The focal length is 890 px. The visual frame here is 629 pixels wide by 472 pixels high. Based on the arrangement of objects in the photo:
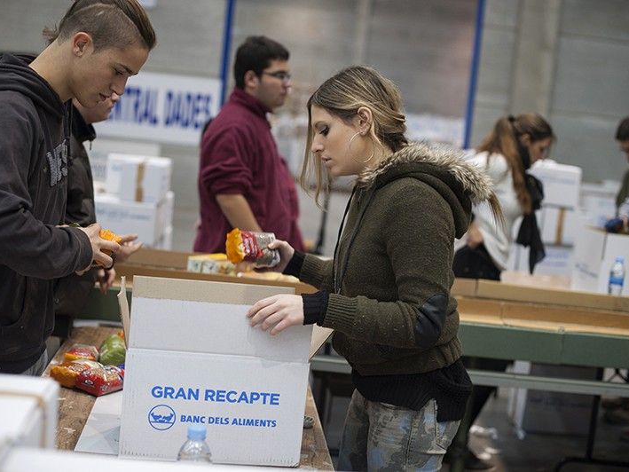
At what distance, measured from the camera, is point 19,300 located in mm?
1768

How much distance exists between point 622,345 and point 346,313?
1.87 meters

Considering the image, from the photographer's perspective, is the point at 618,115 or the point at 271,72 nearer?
the point at 271,72

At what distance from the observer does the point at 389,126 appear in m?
1.94

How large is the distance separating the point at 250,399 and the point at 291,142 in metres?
6.55

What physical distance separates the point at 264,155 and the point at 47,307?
178cm

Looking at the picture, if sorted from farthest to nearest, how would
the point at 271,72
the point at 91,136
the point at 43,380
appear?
the point at 271,72, the point at 91,136, the point at 43,380

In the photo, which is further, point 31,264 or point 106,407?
point 106,407

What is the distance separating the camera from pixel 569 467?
4.39m

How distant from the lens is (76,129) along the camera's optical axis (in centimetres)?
263

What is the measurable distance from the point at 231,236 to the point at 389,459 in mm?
713

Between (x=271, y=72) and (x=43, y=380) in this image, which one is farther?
(x=271, y=72)

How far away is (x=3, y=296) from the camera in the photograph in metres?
1.73

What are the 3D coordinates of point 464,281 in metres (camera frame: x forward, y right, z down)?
(3.35, 0.57, 0.17)

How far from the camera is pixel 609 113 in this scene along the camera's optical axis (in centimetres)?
807

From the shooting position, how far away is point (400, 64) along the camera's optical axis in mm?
8539

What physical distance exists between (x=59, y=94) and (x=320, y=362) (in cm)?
169

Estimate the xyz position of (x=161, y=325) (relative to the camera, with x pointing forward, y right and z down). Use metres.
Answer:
(1.69, -0.29, 0.17)

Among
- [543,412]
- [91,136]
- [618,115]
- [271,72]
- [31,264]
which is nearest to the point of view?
[31,264]

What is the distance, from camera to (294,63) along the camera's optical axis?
840cm

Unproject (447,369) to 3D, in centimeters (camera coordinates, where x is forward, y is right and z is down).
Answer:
(193, 29, 29)

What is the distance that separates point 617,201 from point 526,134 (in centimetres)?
178

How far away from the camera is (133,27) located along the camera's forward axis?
176 centimetres
